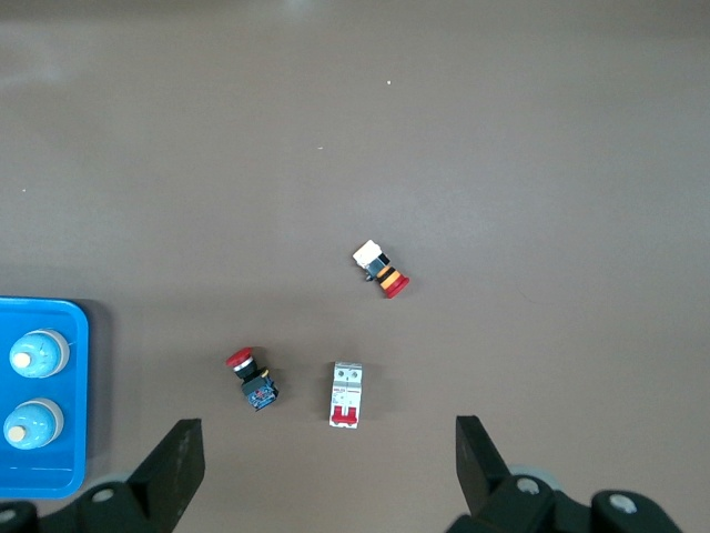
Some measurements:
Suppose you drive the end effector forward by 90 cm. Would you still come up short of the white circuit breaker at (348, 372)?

No.

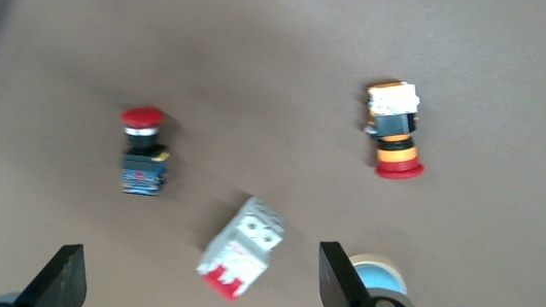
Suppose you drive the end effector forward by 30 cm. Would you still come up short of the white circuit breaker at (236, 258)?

No.

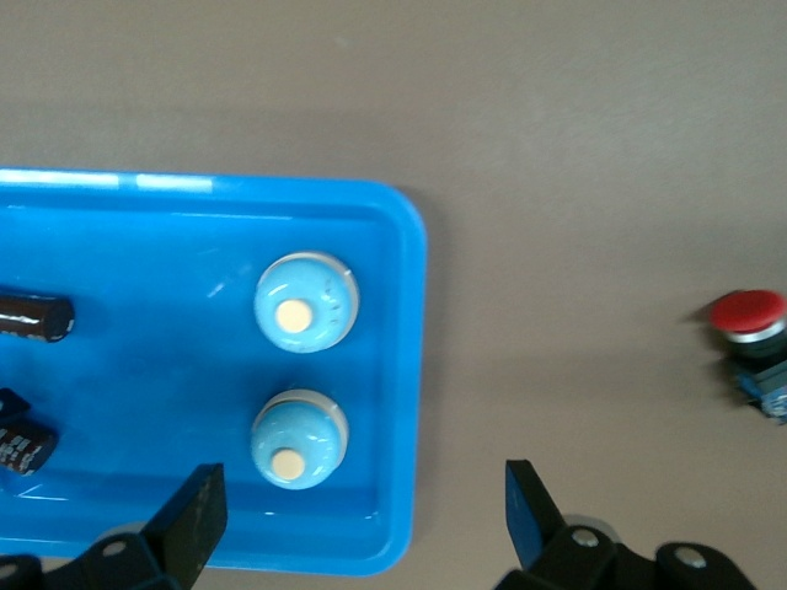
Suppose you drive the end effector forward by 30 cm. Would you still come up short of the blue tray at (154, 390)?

No.

